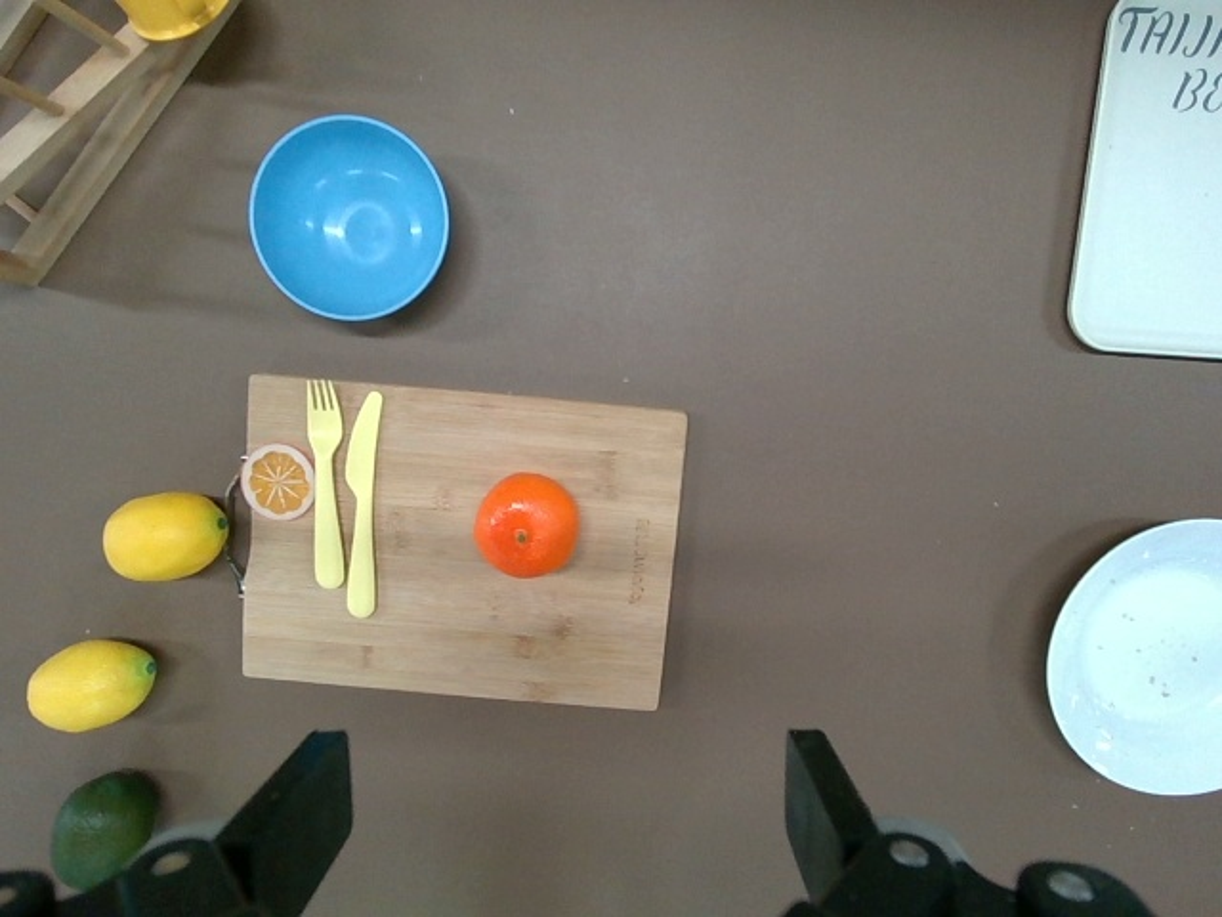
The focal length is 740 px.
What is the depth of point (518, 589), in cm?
57.2
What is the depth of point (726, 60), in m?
0.537
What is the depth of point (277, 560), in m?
0.565
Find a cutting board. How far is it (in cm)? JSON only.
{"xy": [459, 631], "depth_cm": 57.6}
